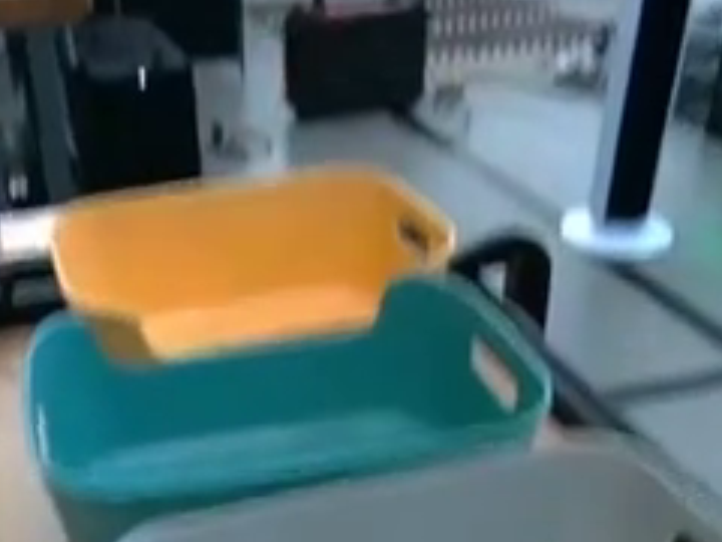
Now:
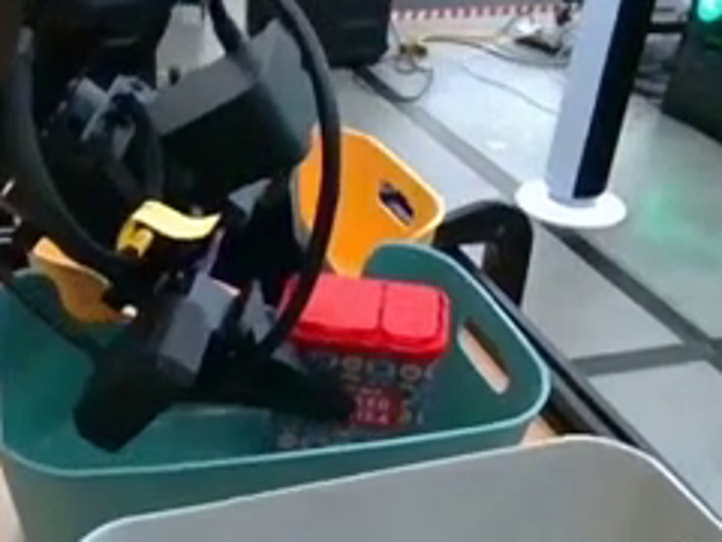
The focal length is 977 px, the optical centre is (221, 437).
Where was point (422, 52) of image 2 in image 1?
[460, 93]
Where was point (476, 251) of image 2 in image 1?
[496, 274]
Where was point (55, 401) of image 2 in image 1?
[95, 431]
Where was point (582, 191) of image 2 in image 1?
[614, 214]
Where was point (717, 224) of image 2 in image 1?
out of view
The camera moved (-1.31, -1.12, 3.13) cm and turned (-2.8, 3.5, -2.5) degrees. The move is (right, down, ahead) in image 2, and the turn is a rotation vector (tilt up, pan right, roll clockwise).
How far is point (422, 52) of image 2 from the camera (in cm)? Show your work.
In image 1: (460, 93)
Lens distortion: small
Without the rotation = (460, 93) rotated by (2.8, -3.5, 2.5) degrees = (417, 53)
Shift in x = 417 − 422 = -5 px, too small to triangulate
Depth by eye ≈ 369.8 cm
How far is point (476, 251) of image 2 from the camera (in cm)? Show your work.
In image 1: (496, 274)
Lens distortion: small
Without the rotation = (496, 274) rotated by (2.8, -3.5, 2.5) degrees = (443, 238)
Shift in x = 443 − 476 = -33 px
Pixels from centre = 443 − 221 = 222 px
Depth = (focal length × move right − pixels from centre × move ahead) / shift = (977 × (-1.31) − 222 × 3.13) / (-33) = (-1279.87 − 694.86) / (-33) = -1974.73 / (-33) = 59.8 cm
